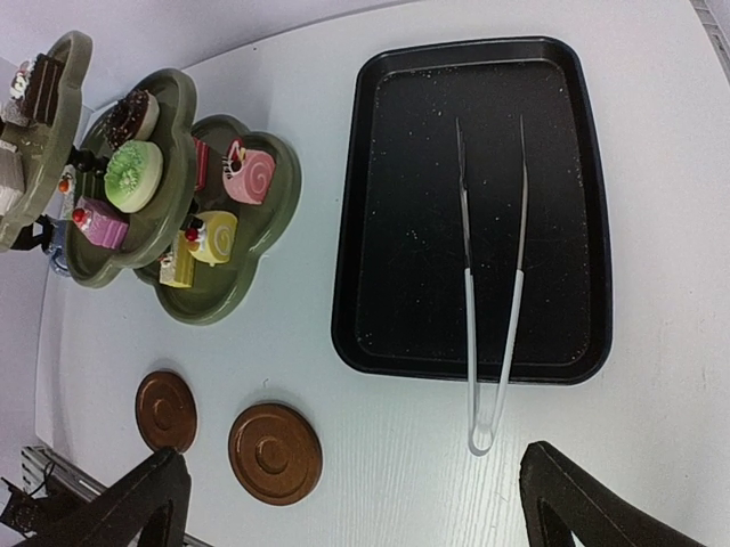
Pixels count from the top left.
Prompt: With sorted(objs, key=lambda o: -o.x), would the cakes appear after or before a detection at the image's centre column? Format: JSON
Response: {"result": "after"}

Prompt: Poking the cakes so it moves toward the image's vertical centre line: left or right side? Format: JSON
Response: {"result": "left"}

